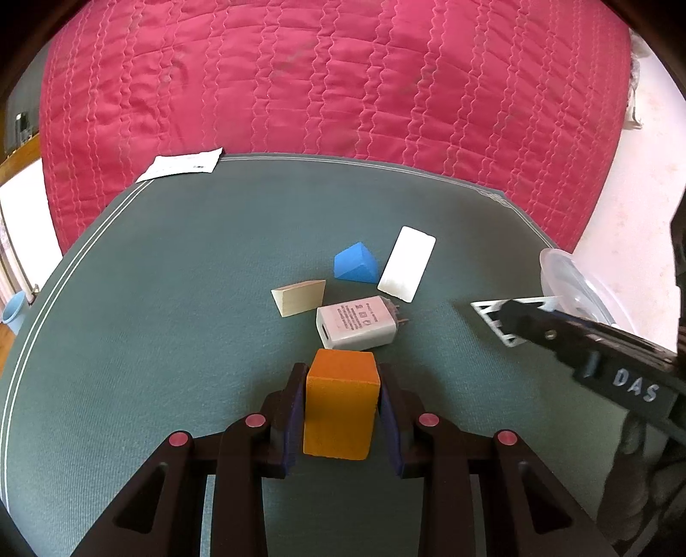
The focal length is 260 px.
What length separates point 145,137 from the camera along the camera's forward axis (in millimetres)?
335

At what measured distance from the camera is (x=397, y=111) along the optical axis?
405 mm

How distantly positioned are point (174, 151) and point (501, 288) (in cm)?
58.8

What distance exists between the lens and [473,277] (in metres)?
0.249

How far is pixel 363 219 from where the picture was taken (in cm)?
29.2

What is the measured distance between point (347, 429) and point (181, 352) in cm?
11.6

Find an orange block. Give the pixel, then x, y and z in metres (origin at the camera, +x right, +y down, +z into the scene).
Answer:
(341, 405), at (-0.001, 0.042, 0.102)

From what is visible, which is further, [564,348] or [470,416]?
[470,416]

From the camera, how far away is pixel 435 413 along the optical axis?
0.145 metres

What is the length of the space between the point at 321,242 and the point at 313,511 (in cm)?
21.7

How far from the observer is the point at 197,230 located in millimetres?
235

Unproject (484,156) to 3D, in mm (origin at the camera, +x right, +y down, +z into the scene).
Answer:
(319, -329, 476)

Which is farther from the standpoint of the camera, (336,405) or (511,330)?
(511,330)

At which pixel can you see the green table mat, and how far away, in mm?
(171,321), 159 mm

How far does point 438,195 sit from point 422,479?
41.2 centimetres

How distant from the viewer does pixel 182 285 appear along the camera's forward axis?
0.603ft

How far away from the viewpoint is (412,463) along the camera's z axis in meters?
0.062

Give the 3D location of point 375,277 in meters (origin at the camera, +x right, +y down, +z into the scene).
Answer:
(0.025, -0.019, 0.212)

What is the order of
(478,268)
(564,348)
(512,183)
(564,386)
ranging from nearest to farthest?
(564,348), (564,386), (478,268), (512,183)
